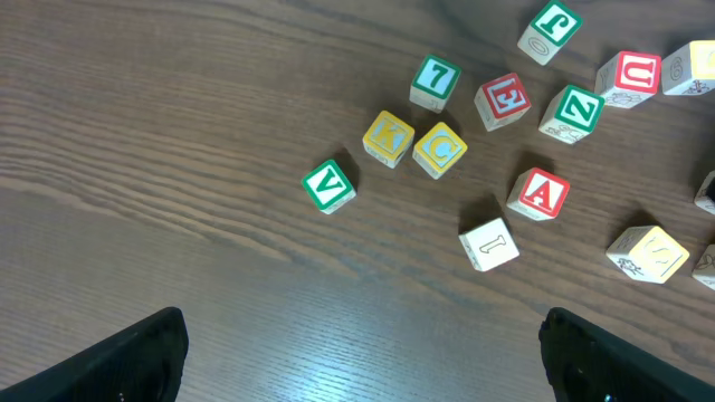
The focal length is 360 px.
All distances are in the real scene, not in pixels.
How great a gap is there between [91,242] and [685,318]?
1.603 ft

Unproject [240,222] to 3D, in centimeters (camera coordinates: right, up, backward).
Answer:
(-10.2, -1.8, -30.9)

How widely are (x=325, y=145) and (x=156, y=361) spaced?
24.3 cm

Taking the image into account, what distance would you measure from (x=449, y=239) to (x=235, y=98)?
22.3 cm

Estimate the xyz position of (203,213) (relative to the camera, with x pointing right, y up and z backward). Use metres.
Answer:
(-0.135, -0.011, -0.312)

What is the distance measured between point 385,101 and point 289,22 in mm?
116

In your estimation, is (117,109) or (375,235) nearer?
(375,235)

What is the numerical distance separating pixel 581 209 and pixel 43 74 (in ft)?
1.636

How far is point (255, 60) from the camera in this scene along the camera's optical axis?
0.326 m

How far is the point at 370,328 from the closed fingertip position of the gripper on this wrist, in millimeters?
206

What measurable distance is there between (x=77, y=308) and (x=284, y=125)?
9.43 inches

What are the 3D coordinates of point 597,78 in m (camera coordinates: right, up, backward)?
(0.195, 0.101, -0.296)

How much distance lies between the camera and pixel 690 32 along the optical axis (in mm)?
297

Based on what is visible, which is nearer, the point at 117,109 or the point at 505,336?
the point at 505,336

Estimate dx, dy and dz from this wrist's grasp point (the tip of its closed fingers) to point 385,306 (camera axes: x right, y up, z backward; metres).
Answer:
(0.021, -0.050, -0.196)

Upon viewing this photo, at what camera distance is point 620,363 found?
65mm

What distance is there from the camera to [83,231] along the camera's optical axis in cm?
32.0

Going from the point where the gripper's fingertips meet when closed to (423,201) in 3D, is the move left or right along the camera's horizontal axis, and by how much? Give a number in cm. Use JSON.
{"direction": "right", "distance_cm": 5.3}

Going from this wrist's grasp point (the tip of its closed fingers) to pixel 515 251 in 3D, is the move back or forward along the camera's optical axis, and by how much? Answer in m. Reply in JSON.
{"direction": "forward", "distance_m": 0.163}

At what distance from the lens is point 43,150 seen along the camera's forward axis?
0.333 metres

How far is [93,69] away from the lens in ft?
1.111

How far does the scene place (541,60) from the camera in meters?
0.300

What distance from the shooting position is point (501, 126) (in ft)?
0.971

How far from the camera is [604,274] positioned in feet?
0.918

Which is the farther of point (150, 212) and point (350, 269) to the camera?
point (150, 212)
